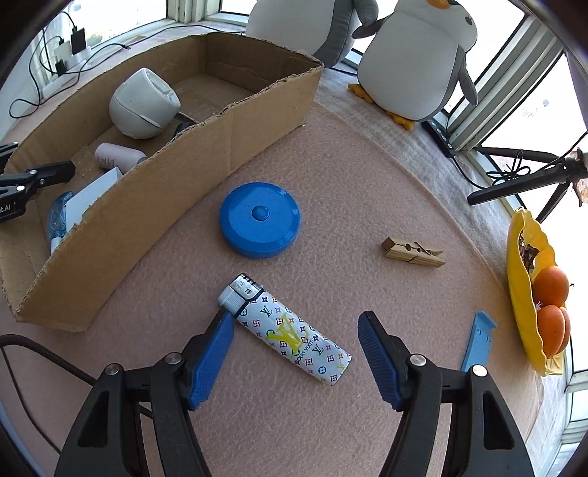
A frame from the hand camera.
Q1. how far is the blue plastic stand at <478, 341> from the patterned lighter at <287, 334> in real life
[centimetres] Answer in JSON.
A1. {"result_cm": 18}

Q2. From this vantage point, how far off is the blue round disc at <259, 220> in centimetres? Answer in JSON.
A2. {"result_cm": 13}

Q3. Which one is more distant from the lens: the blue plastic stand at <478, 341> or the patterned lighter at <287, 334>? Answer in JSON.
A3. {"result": "blue plastic stand"}

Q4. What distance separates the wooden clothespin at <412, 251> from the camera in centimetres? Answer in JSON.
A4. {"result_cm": 15}

